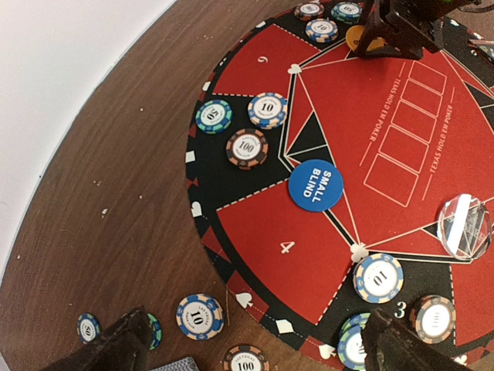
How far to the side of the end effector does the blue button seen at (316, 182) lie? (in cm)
5.3 cm to the right, roughly.
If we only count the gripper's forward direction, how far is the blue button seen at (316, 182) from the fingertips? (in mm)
Estimated 147 mm.
